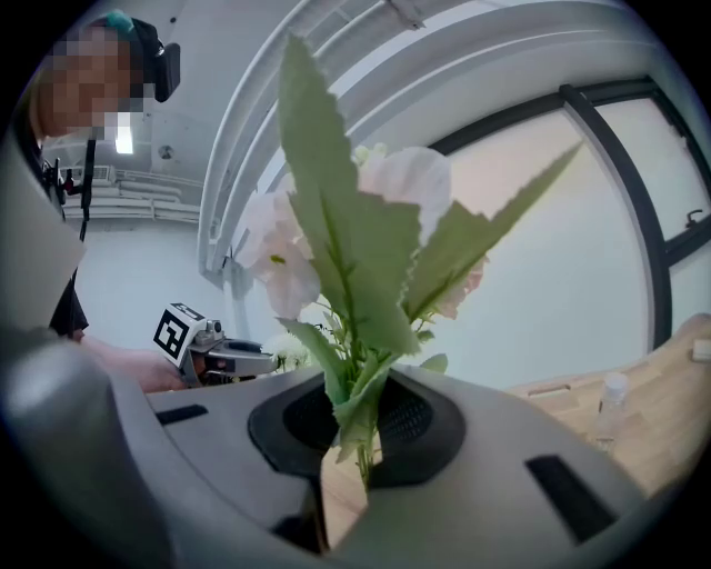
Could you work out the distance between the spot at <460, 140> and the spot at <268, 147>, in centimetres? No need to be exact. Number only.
101

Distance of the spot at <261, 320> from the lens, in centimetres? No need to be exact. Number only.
161

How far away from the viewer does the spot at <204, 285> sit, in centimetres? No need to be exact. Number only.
196

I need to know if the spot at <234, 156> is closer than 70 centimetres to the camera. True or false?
False

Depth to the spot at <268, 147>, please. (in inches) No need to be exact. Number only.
28

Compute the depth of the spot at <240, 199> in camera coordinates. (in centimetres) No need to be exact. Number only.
102

